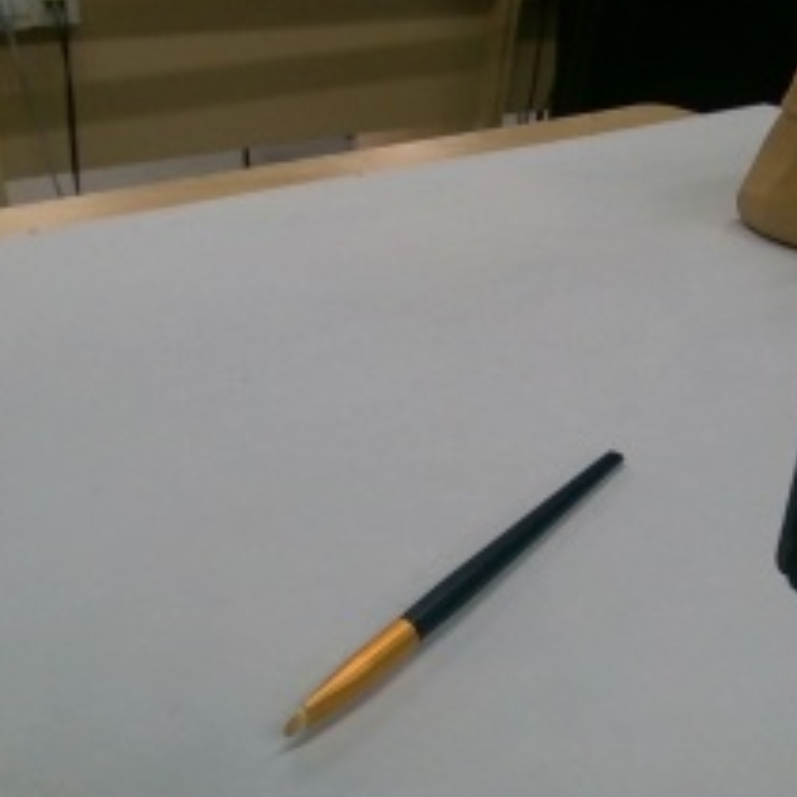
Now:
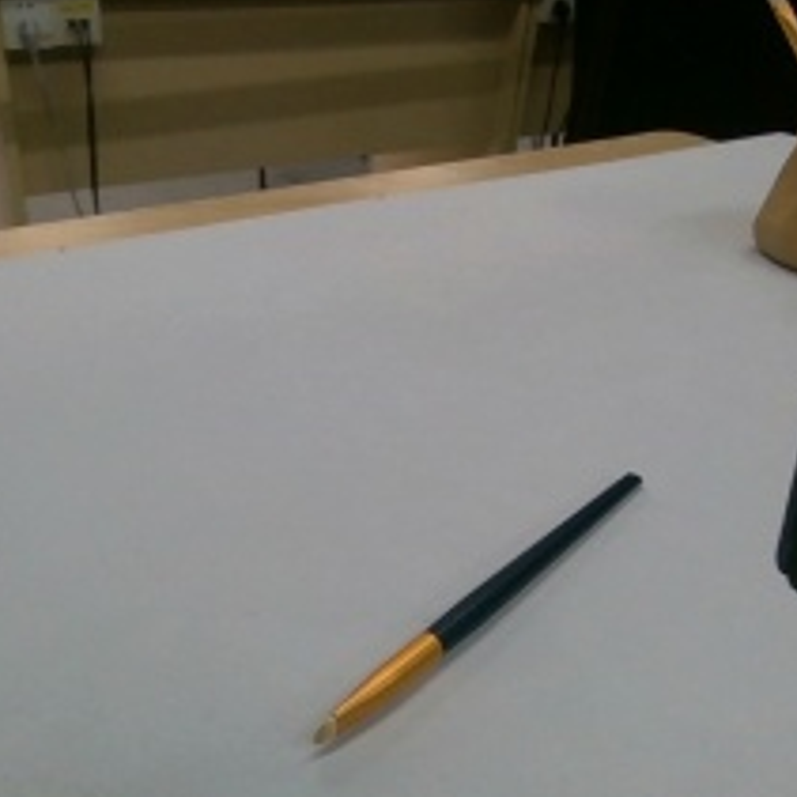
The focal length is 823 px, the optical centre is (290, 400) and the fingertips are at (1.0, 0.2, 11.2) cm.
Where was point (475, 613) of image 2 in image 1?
[451, 598]
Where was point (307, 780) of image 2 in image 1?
[277, 774]
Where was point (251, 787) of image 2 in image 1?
[219, 784]
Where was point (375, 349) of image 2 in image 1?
[356, 328]
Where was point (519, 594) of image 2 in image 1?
[497, 578]
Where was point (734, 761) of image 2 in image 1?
[719, 748]
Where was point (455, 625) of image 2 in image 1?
[431, 610]
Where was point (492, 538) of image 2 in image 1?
[471, 520]
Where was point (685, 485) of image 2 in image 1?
[668, 462]
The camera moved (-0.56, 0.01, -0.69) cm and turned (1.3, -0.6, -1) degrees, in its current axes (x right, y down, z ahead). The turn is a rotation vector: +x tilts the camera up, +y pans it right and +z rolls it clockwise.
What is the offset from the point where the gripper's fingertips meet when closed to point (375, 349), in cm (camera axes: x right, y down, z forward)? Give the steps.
Match in image 1: (356, 328)
Lens distortion: small
Corrected for the turn = (356, 328) rotated by (-1.3, 0.6, 1) degrees = (366, 348)
Shift in x = 366 - 375 = -9 px, too small to triangulate
Depth by eye ≈ 34.6 cm
Right of the camera = (x - centre x) × depth / focal length = (375 - 290) × 34.6 / 823 = 3.6 cm
Down from the camera = (y - centre y) × depth / focal length = (349 - 400) × 34.6 / 823 = -2.1 cm
Offset = (right, down, depth) - fingertips = (3.6, -2.1, 34.6) - (1.0, 0.2, 11.2) = (2.6, -2.3, 23.4) cm
Between the fingers? no
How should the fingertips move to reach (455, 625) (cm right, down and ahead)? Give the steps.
Match in image 1: (431, 610)
Lens distortion: small
Corrected for the turn = (431, 610) rotated by (-1.3, 0.6, 1) degrees = (437, 633)
Shift in x = 437 - 455 = -18 px
Pixels from centre = 437 - 290 = 147 px
Depth = (focal length × move right - pixels from centre × move ahead) / shift = (823 × (-0.56) - 147 × (-0.69)) / (-18) = (-460.88 - (-101.43)) / (-18) = -359.45 / (-18) = 20.0 cm
Right of the camera = (x - centre x) × depth / focal length = (455 - 290) × 20.0 / 823 = 4.0 cm
Down from the camera = (y - centre y) × depth / focal length = (625 - 400) × 20.0 / 823 = 5.5 cm
Offset = (right, down, depth) - fingertips = (4.0, 5.5, 20.0) - (1.0, 0.2, 11.2) = (3.0, 5.3, 8.8) cm
Between the fingers? no
